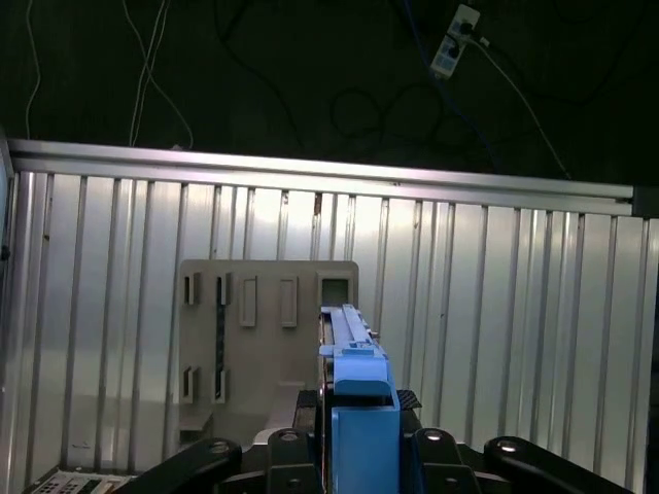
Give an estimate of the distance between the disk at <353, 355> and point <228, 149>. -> 1.29 metres
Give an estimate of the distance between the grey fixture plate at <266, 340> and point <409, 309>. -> 0.17 metres
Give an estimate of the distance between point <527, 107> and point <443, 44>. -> 0.35 metres
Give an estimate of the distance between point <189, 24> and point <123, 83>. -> 0.29 metres
